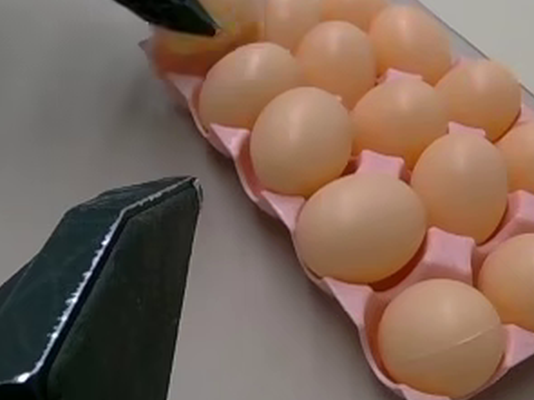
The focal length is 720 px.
Q: How wide does the hand have to open to take the egg seen at (438, 333)? Measure in mm. Tell me briefly.
A: A gripper closing on the egg seen at (438, 333) needs an opening of about 40 millimetres.
